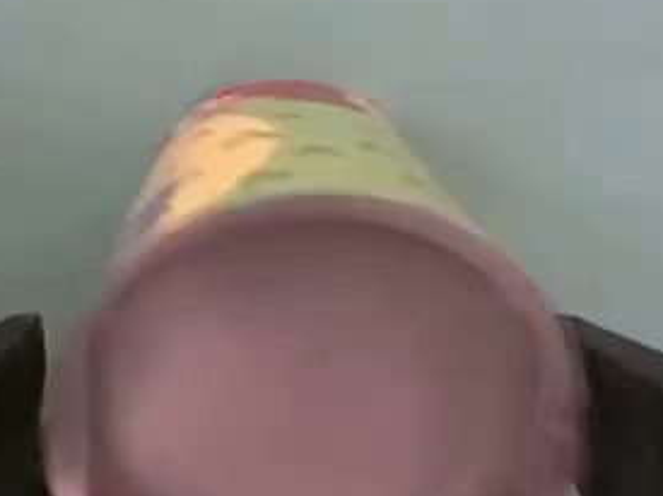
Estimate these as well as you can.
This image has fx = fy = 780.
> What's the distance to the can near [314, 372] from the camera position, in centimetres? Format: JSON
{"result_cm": 9.6}
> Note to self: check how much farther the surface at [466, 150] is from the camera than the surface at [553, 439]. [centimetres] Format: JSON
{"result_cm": 7.0}
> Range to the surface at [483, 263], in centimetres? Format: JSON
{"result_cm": 9.3}
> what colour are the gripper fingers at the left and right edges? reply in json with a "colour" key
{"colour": "black"}
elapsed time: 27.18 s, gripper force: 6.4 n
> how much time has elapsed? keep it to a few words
27.18 s
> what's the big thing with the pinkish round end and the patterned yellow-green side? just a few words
a can or cup-like cylinder
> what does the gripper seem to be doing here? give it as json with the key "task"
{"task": "grasping or holding a cylindrical object"}
